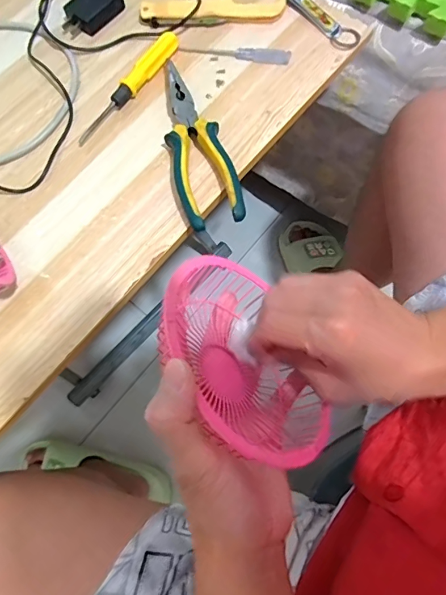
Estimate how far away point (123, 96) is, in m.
0.432
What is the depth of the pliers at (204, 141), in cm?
41.2
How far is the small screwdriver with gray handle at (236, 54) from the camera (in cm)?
45.4
